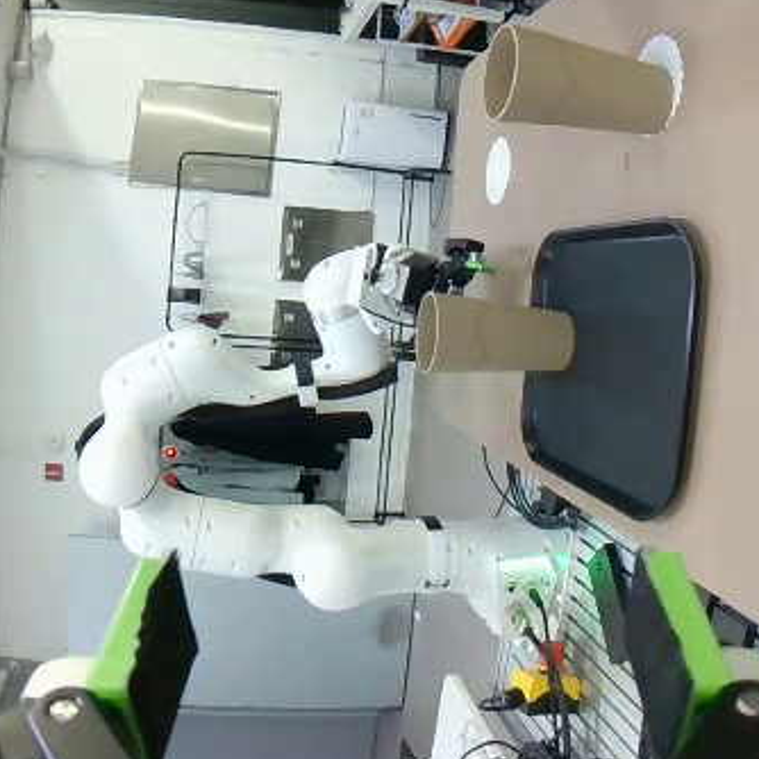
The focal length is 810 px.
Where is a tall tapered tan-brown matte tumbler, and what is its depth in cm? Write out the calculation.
Position in the image: (466, 337)
Endpoints: (419, 332), (573, 332)
Apparent size = 573 - 419 = 154 px
Real size: about 16.8 cm
Depth = focal length * real size / apparent size = 810 * 16.8 / 154 = 88.4 cm
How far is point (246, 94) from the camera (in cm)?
457.9
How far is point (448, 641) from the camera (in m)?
3.95
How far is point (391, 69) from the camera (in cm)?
468.7
